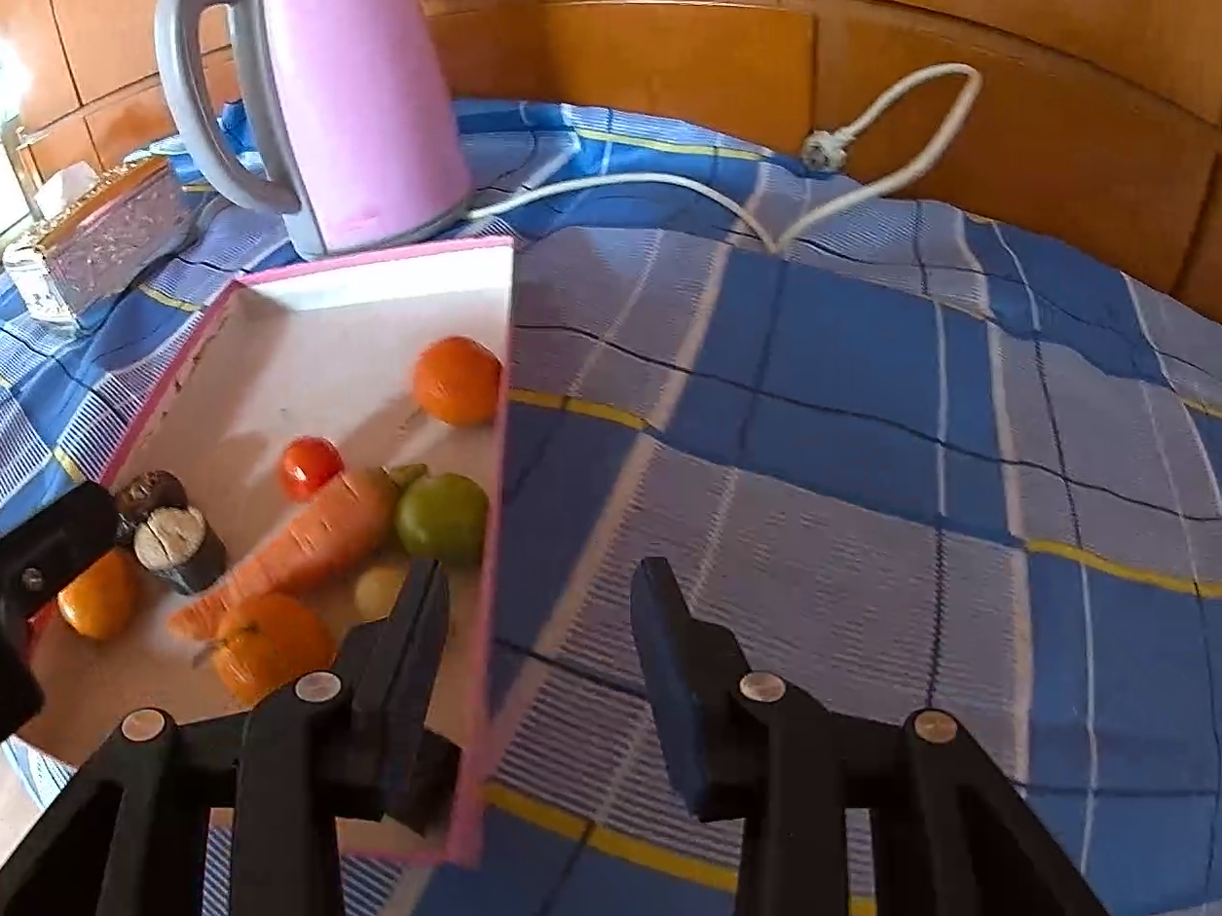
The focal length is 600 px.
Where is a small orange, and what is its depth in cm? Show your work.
Position in the image: (456, 377)
Edges: (449, 423), (463, 337)
Apparent span = √((463 - 449)² + (423 - 337)²) = 87 px
Physical span ≈ 3.6 cm
Distance from the camera = focal length × physical span / apparent span = 600 × 3.6 / 87 = 24.8 cm
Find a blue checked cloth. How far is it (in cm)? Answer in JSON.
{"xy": [943, 460], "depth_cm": 22.7}
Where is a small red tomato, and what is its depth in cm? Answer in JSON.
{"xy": [310, 460], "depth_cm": 22.4}
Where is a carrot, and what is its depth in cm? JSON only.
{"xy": [348, 517], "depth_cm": 19.9}
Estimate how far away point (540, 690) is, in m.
0.17
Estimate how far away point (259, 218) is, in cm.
48.9
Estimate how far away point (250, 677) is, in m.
0.15
